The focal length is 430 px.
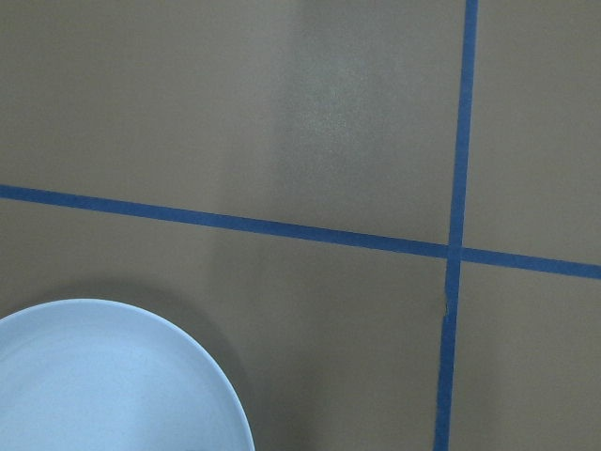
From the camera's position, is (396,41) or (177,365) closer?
(177,365)

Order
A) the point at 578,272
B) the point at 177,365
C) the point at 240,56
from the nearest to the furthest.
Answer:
the point at 177,365 < the point at 578,272 < the point at 240,56

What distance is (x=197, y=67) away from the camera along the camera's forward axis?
0.345m

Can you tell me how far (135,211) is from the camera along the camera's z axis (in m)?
0.321

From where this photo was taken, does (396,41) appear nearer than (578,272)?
No

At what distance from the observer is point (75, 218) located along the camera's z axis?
321 millimetres

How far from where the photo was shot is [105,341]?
0.294m

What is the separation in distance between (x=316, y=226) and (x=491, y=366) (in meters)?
0.155

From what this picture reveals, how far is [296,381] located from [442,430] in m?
0.103

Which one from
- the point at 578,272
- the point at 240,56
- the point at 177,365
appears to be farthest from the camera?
the point at 240,56

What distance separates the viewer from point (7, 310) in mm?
307

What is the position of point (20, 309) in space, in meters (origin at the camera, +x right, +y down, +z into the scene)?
(-0.200, 0.061, 0.307)

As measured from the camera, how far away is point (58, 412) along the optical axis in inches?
11.36

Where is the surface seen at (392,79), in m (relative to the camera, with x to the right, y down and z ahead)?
(0.071, -0.114, 0.343)

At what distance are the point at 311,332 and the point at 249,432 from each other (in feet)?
0.249

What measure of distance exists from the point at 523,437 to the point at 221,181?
0.276 m

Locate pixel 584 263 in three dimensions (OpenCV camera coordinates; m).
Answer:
(0.206, 0.029, 0.315)

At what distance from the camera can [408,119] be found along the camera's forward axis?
1.105ft

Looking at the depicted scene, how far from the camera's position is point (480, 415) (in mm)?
294

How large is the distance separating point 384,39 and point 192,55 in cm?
15.4

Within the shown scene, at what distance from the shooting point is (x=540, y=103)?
0.340 metres

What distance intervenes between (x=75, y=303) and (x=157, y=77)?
0.181 meters

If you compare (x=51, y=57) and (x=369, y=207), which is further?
(x=51, y=57)
